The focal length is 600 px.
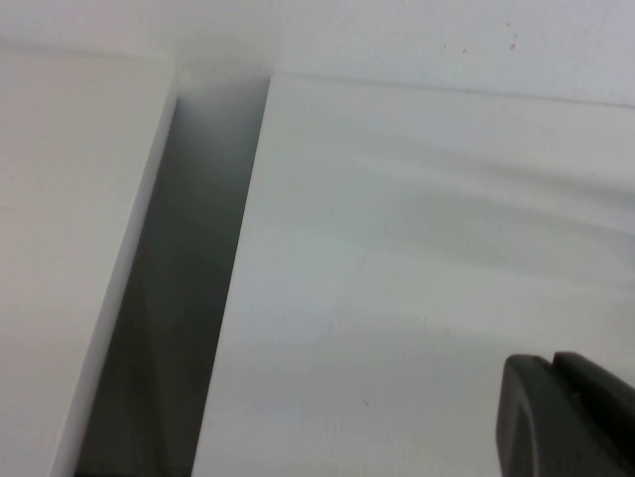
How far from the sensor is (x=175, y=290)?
74.2 centimetres

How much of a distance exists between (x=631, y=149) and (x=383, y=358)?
0.345 m

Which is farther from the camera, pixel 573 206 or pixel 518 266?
pixel 573 206

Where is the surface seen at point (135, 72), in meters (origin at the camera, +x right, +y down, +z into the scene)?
(-0.159, -0.156, 0.539)

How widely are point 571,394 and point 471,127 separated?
1.512 feet

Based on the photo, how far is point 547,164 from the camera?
0.490 m

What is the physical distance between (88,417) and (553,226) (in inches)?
12.74

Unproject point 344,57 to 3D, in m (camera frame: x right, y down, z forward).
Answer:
(0.029, -0.174, 0.553)

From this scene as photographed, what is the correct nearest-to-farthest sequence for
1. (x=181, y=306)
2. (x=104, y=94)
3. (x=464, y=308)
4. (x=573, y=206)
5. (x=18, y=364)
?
(x=18, y=364) < (x=464, y=308) < (x=573, y=206) < (x=104, y=94) < (x=181, y=306)

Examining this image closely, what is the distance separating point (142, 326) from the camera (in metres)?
0.762

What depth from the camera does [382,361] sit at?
319mm

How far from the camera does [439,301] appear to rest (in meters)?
0.357

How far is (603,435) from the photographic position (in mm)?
83

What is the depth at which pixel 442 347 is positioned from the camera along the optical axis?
0.330 m

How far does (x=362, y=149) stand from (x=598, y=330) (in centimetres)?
22.0

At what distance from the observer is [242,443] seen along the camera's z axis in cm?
27.6

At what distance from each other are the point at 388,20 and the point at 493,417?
36.8 cm

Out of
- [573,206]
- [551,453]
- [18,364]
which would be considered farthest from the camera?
[573,206]

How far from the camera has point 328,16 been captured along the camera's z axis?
52.8 cm

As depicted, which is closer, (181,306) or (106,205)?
(106,205)

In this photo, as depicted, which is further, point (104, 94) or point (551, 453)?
point (104, 94)

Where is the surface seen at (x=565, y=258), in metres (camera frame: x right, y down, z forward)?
(0.166, 0.008, 0.400)

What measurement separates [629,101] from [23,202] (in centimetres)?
54.1
